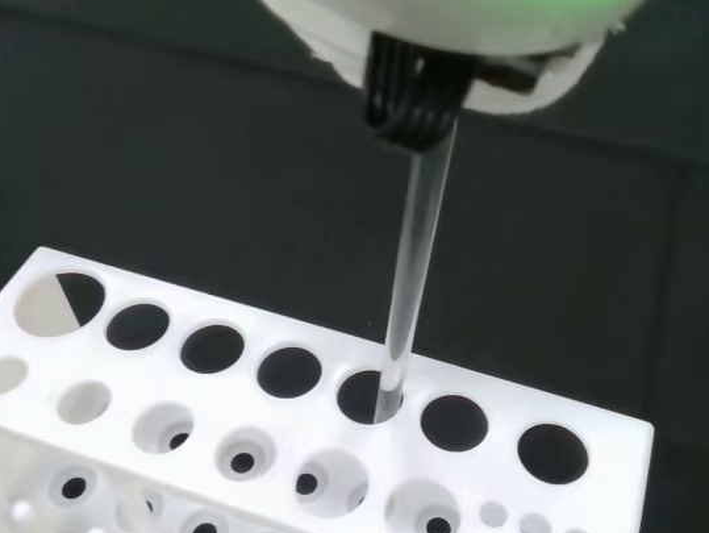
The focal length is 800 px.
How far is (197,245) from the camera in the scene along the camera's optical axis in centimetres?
43.2

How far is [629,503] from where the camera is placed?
238mm

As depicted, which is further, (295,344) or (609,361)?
(609,361)

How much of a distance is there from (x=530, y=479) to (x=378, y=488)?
0.153 ft

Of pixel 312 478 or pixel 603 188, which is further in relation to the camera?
pixel 603 188

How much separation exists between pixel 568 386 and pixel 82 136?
0.32m

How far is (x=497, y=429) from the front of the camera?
10.03 inches

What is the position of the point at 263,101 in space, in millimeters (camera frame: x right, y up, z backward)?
(-57, 104, -510)

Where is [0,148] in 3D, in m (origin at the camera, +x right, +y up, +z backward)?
(-0.207, 0.070, -0.484)

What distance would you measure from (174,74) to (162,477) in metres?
0.34

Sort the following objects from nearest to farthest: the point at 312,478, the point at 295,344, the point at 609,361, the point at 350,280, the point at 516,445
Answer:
the point at 516,445 → the point at 295,344 → the point at 312,478 → the point at 609,361 → the point at 350,280

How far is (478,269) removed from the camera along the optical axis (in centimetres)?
41.8

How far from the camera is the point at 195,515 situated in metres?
0.33

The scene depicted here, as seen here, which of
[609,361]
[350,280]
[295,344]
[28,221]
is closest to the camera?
[295,344]

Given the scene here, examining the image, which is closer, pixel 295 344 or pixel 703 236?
pixel 295 344

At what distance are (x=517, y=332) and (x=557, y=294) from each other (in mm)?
33

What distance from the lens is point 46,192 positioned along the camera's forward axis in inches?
18.07

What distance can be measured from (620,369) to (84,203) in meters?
0.30

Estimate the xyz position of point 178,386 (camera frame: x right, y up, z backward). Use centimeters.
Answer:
(-5.8, -4.0, -26.9)

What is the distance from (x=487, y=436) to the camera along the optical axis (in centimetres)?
25.4

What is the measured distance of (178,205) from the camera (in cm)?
45.1

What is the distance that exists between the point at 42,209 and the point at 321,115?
171 mm

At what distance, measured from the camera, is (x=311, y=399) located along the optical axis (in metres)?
0.26
